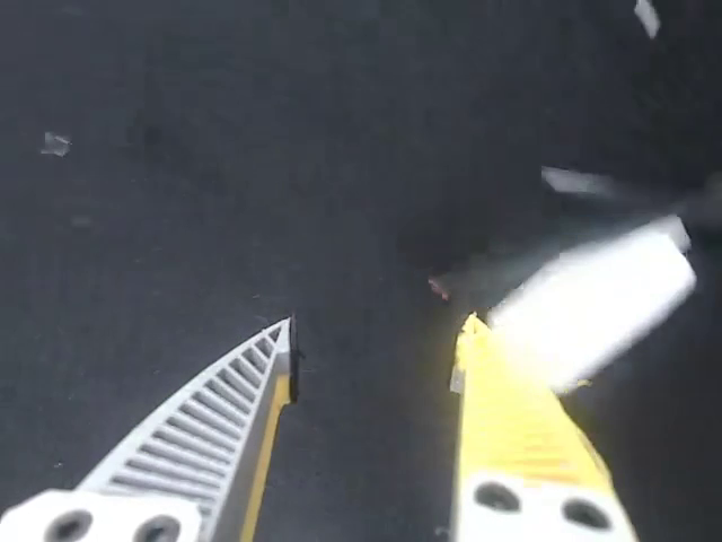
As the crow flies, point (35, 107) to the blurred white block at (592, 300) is 19.5 centimeters.
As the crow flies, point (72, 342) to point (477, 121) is 16.4 centimeters.
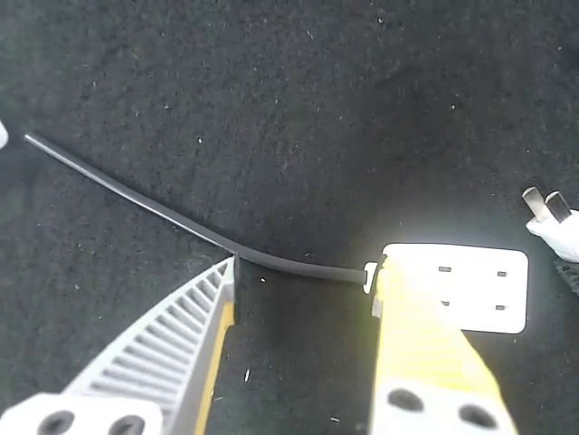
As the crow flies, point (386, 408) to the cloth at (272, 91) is 12.5 centimeters.
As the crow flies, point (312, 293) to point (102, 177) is 8.9 centimeters.
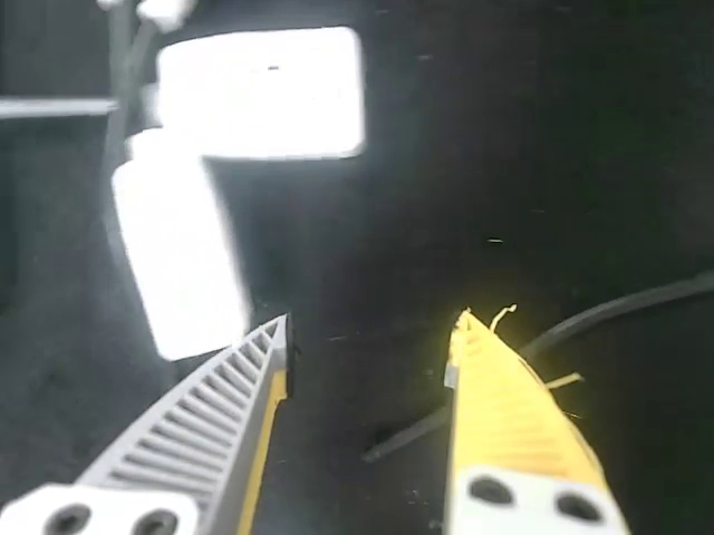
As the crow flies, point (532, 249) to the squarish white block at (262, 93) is 8.9 centimeters.
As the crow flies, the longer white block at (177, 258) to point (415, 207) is 6.9 centimeters.
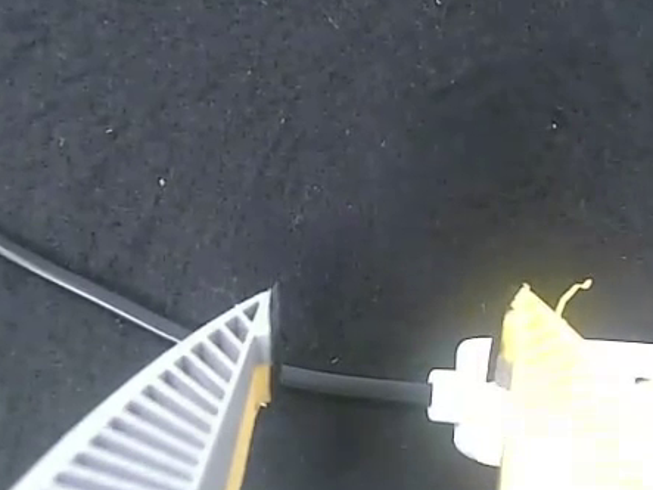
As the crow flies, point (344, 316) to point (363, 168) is 3.8 centimeters.
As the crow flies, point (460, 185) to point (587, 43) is 6.0 centimeters.
